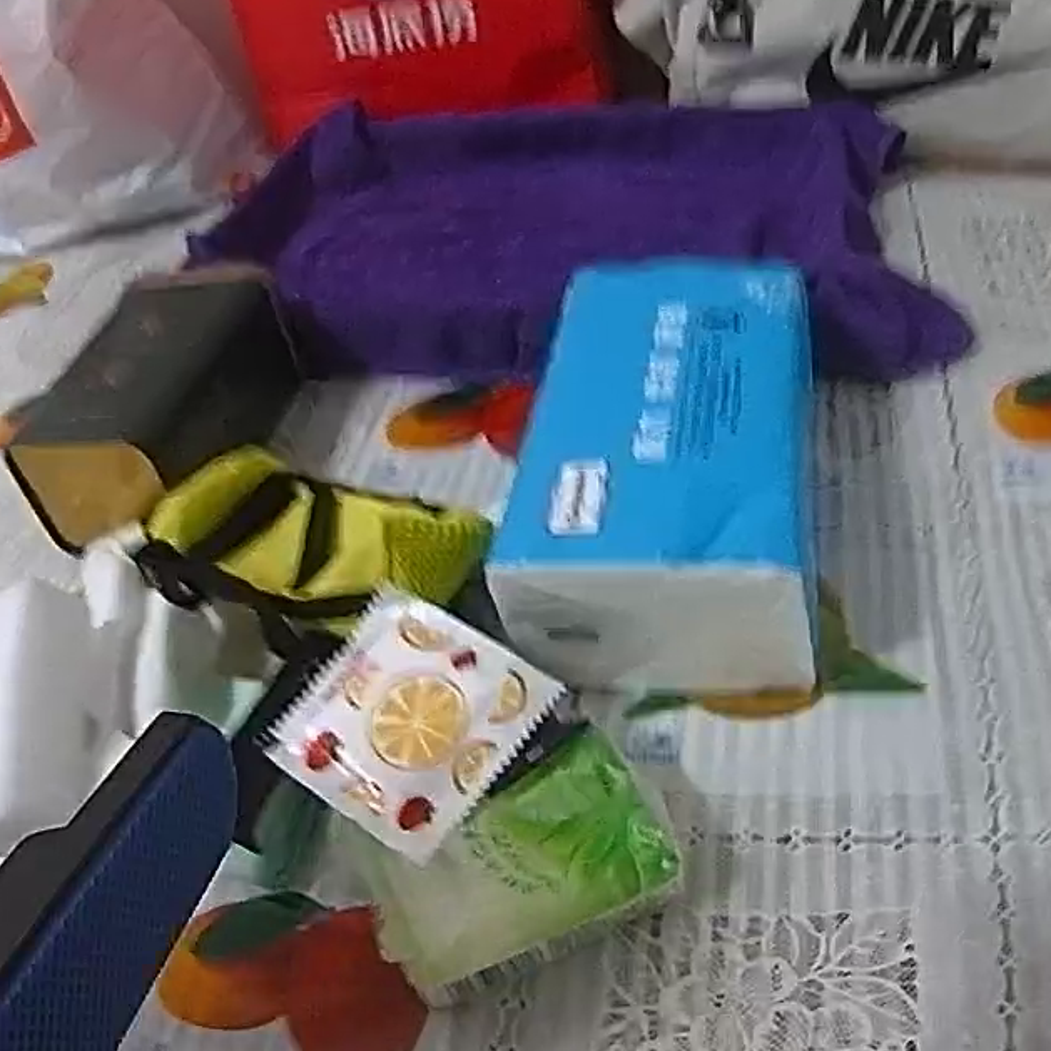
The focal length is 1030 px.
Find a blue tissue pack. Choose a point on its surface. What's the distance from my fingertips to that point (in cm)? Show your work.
Where the fingertips would meet: pixel (680, 712), depth ≈ 12.9 cm
Blue tissue pack: pixel (654, 548), depth ≈ 27.5 cm
Forward = object depth - fingertip depth = 27.5 - 12.9 = 14.6 cm
Right of the fingertips ≈ -0.6 cm
Down from the fingertips ≈ -0.4 cm
Total distance = √(forward² + right² + down²) = √(14.6² + (-0.6)² + (-0.4)²) = 14.6 cm
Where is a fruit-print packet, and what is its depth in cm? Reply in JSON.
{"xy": [421, 707], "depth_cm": 26.6}
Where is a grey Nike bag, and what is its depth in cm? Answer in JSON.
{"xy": [1016, 14], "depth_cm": 50.5}
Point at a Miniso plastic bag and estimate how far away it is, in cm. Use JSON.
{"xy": [60, 111], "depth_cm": 52.6}
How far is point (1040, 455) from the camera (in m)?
0.367
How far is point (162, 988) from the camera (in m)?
0.232
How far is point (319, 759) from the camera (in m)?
0.257
